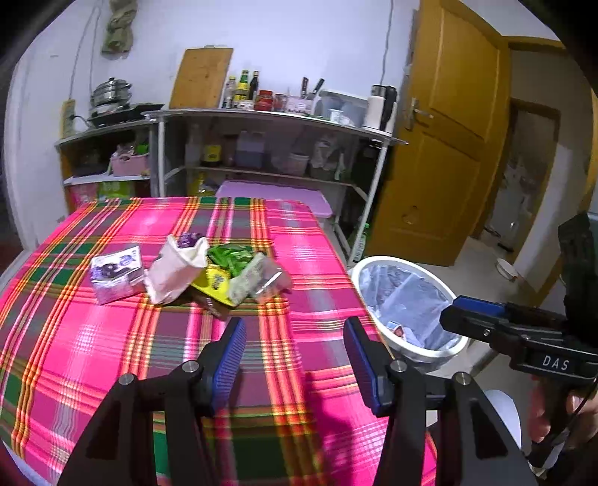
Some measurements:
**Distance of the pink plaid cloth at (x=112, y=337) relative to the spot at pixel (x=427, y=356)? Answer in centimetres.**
37.7 cm

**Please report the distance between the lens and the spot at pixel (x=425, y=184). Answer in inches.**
44.1 in

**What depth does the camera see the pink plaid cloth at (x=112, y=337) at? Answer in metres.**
0.172 m

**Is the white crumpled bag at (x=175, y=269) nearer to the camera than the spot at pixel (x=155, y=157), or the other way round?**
The white crumpled bag at (x=175, y=269)

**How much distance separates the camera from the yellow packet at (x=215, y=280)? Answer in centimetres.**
23.3 cm

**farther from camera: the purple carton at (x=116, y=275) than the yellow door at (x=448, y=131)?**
No

